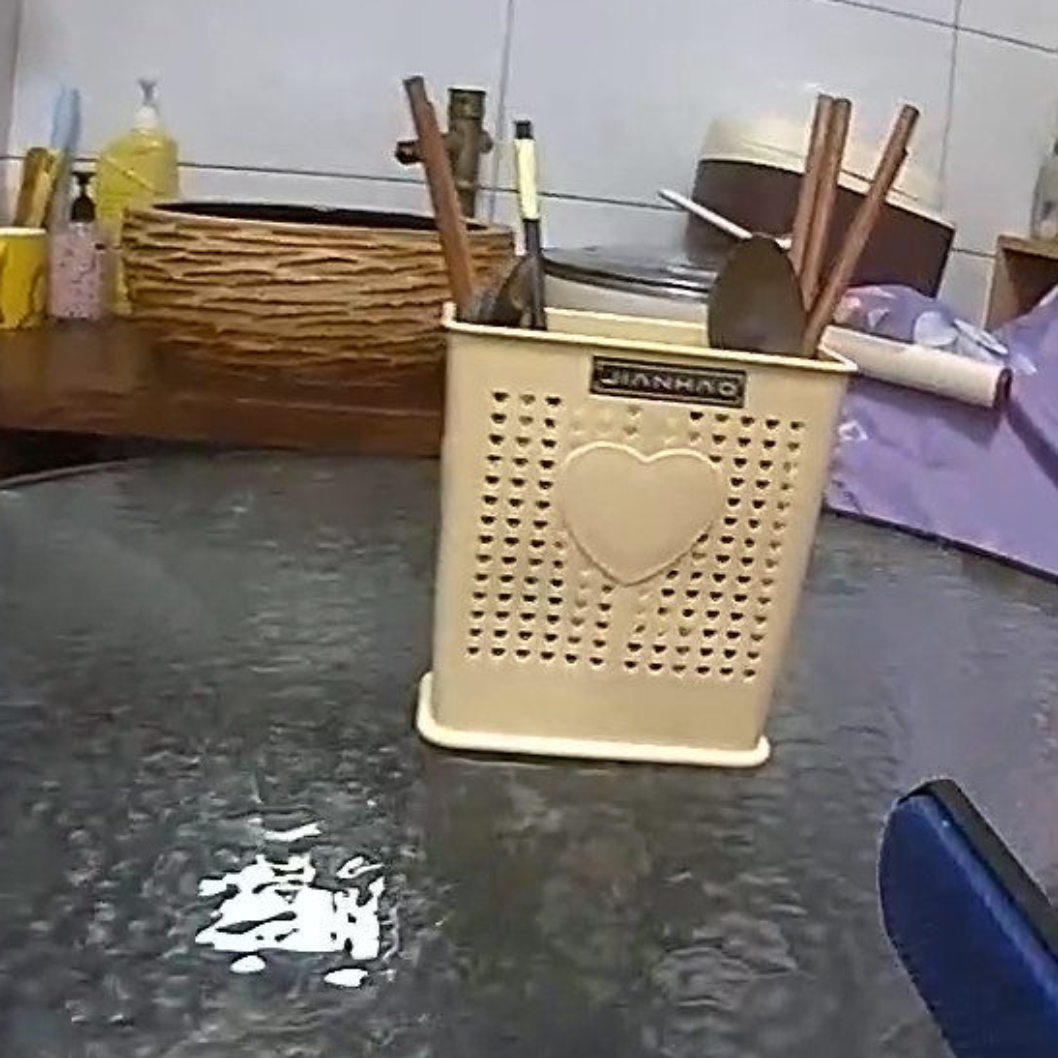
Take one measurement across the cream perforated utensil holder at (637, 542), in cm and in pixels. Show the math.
Real span: about 13.2 cm
Edge pixels: (439, 524), (809, 553)
Span in the image = sqrt((809 - 439)^2 + (553 - 524)^2) = 371 px
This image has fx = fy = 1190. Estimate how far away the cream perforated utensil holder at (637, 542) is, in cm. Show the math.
Depth = focal length * real span / span in the image = 1190 * 13.2 / 371 = 42.3 cm
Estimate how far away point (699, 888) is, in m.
0.351
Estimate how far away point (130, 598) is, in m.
0.543
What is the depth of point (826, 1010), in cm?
29.1
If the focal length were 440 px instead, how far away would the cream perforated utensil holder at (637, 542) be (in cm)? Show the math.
Depth = focal length * real span / span in the image = 440 * 13.2 / 371 = 15.7 cm
